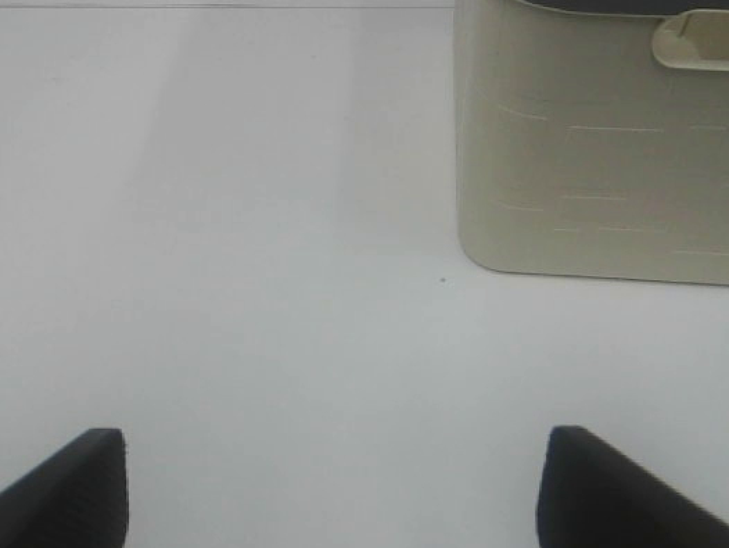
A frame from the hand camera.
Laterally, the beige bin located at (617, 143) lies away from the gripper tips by 15.2 cm right.
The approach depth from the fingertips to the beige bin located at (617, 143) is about 26.1 cm.
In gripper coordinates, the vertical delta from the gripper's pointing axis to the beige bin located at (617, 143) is 1.8 cm up.
